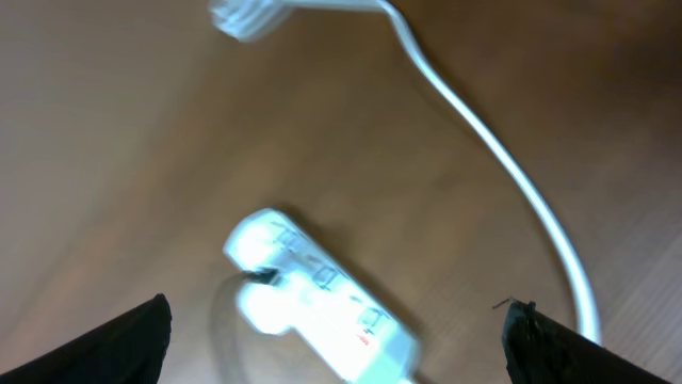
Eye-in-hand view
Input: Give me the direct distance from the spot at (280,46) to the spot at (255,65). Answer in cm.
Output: 4.3 centimeters
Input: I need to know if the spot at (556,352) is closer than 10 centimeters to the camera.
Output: Yes
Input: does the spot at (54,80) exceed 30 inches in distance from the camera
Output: No
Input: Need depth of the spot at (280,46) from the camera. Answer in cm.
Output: 45.6 centimeters
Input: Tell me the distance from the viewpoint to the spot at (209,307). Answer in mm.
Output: 396 millimeters
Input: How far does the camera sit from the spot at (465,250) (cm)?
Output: 31.7 centimeters
